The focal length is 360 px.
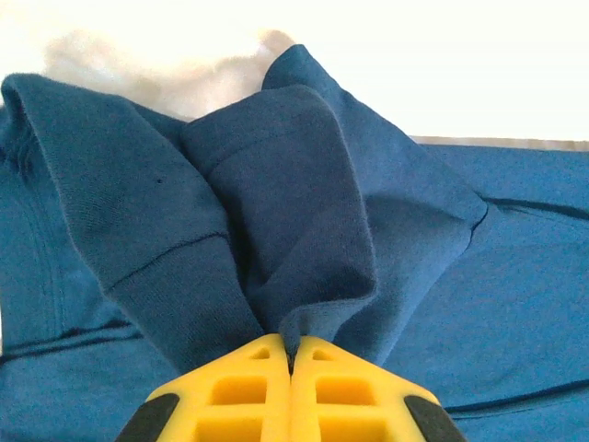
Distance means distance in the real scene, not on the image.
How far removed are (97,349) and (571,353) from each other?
28.5cm

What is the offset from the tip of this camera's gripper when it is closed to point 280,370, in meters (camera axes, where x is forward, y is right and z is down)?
(-0.021, -0.002, -0.005)

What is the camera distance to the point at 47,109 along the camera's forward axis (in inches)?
4.91

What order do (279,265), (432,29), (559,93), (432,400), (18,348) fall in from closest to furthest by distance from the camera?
(432,400), (279,265), (18,348), (432,29), (559,93)

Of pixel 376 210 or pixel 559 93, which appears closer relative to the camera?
pixel 376 210

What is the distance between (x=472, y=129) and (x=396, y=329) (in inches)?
4.86

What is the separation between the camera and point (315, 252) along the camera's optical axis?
0.406ft

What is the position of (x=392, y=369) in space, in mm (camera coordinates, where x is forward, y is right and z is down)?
(208, 60, 84)

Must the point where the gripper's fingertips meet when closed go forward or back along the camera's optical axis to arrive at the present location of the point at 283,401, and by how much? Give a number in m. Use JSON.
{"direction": "back", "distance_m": 0.031}

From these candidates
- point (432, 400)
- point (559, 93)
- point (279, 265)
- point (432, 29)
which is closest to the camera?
point (432, 400)

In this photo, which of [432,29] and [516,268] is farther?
[516,268]

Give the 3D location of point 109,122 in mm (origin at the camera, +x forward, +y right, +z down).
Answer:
(135, -67, -38)

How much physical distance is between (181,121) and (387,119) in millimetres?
107

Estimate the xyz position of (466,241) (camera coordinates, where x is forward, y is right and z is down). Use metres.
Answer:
(0.202, 0.100, 0.010)

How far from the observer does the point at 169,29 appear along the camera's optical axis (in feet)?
0.537

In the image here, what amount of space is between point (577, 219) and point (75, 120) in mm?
271

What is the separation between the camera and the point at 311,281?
119mm

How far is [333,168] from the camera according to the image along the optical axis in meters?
0.137

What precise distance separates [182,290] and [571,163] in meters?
0.235

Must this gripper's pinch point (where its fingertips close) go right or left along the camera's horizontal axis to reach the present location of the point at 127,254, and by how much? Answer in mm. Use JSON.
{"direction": "left", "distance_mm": 53}

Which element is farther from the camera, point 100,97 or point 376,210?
point 376,210

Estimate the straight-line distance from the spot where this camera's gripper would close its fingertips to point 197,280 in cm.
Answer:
4.3

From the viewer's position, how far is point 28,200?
0.155 meters

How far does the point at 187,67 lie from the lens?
0.549ft

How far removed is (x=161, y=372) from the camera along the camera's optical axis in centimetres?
17.8

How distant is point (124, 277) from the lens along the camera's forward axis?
0.114 metres

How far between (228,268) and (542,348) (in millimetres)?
222
